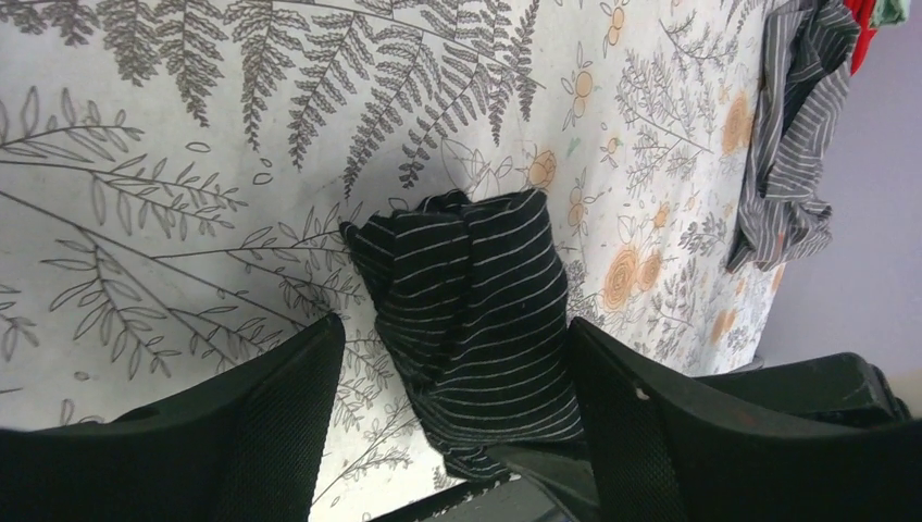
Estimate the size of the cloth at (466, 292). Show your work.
True size ≈ 8.5 cm
Endpoints: (438, 197), (512, 440)
Size in pixels = sqrt((512 - 438)^2 + (440 - 197)^2) = 254 px
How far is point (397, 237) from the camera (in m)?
0.12
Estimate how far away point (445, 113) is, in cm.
15.9
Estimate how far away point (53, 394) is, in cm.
10.4
